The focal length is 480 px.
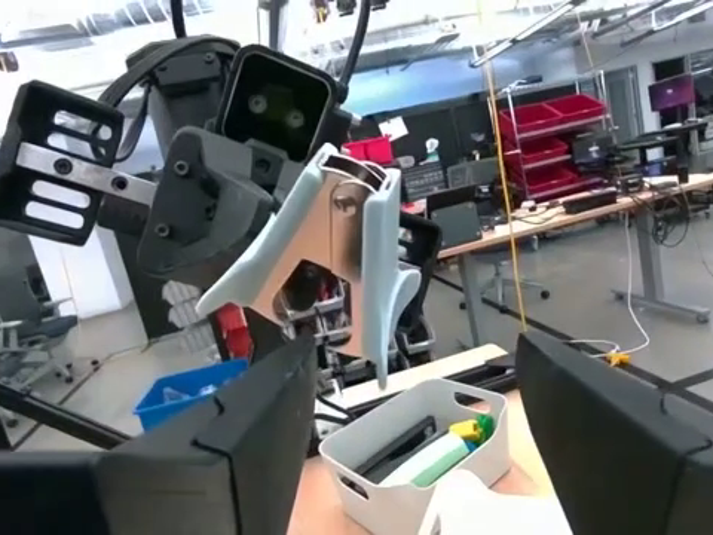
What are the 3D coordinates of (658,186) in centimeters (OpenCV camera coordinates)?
(167.5, -44.8, 260.4)

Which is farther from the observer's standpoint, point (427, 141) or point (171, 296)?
point (427, 141)

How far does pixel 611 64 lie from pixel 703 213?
1.89 meters

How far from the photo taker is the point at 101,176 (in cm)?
19.1

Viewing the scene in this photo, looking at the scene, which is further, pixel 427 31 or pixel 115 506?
pixel 427 31

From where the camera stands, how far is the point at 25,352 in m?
4.13

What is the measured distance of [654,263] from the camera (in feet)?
9.38

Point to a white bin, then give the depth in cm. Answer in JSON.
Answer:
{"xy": [412, 431], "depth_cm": 60.6}

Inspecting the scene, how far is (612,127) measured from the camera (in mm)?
4871

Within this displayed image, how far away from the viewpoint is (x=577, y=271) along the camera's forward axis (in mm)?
4070

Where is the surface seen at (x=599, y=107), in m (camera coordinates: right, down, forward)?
(2.489, -1.634, 4.841)

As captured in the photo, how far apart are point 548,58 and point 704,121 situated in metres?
1.72

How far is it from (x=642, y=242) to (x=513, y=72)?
3253mm

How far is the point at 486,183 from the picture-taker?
9.244ft

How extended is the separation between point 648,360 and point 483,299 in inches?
56.88

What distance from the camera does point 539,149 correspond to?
4.91m

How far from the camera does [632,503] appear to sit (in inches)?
2.57

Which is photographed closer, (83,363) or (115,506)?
(115,506)

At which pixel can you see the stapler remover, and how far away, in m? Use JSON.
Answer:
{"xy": [324, 254], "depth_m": 0.115}
